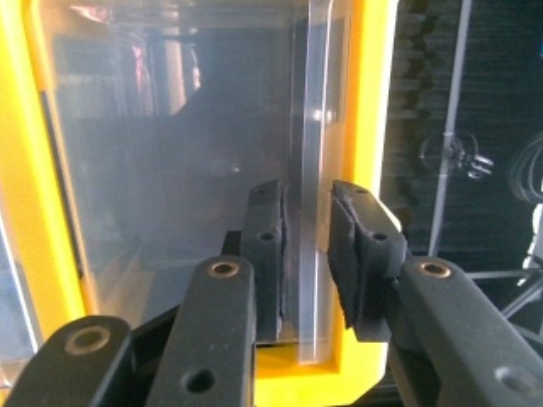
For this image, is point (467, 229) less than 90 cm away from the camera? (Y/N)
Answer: N
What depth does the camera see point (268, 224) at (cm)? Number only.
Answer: 8.8
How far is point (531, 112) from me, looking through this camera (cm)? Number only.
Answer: 194.3
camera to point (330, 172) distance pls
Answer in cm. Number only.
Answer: 9.5
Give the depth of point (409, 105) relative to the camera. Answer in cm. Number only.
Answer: 192.5
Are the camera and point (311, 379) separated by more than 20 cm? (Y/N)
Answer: N
